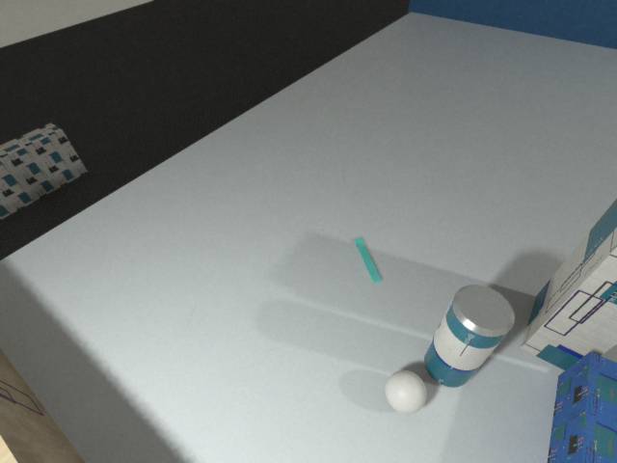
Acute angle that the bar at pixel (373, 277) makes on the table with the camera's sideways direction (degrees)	76
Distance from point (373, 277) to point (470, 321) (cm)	19.8
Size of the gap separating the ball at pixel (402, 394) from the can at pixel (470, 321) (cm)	2.1
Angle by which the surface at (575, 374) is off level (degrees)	90
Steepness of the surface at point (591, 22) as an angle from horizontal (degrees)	90
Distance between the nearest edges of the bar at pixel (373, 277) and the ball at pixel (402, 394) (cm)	13.4
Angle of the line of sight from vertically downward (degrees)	42
